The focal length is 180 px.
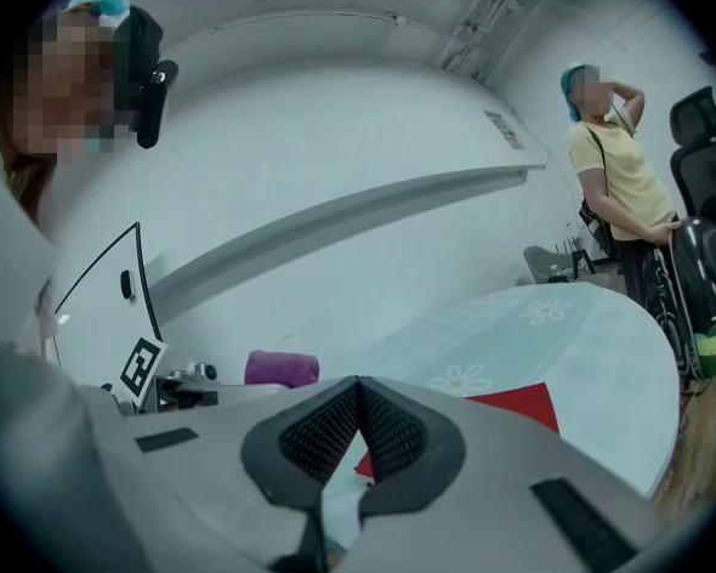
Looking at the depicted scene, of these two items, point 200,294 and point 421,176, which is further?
point 421,176

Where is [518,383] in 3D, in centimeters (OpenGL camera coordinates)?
(30.6, -18.7, -25.8)

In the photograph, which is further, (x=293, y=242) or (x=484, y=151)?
(x=484, y=151)

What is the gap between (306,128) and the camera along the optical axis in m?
0.798

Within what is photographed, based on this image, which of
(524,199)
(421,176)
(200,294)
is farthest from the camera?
(524,199)

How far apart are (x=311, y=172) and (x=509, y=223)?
1.543 meters

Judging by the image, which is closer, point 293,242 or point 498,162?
point 293,242

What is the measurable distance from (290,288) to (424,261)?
72.8 cm

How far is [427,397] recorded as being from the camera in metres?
0.078

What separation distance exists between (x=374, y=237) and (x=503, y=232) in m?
1.095

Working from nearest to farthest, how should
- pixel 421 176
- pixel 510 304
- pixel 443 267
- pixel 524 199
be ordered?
pixel 510 304 < pixel 421 176 < pixel 443 267 < pixel 524 199

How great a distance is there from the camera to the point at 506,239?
1184mm

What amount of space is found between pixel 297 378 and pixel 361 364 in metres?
0.655

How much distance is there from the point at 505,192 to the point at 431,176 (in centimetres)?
96.9

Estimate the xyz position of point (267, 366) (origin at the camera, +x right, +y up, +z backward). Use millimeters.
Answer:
(-81, -72, -149)

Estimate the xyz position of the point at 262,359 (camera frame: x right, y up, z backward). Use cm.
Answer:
(-8.8, -6.8, -15.3)

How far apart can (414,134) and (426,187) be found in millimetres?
367

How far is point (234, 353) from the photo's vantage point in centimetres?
75.8

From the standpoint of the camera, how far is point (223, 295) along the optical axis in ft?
2.521

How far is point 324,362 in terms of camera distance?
84.3cm

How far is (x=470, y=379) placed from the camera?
35.2 centimetres

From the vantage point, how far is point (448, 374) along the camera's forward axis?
0.412 m

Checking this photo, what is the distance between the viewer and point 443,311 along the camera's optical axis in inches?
34.49
